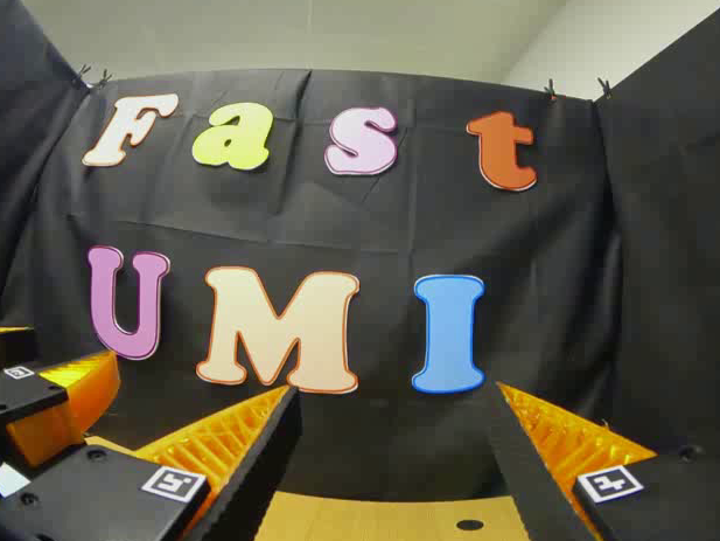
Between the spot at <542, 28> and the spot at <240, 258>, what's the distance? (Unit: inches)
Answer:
Around 111.8 inches, point to point.
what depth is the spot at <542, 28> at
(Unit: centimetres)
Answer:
Its depth is about 202.0 centimetres.
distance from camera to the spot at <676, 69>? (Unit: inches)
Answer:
Looks like 25.7 inches.
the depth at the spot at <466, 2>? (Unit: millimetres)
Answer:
Somewhere near 1962 millimetres.
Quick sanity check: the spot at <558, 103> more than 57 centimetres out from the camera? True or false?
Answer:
True
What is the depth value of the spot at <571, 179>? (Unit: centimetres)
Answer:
Close to 96.0 centimetres.
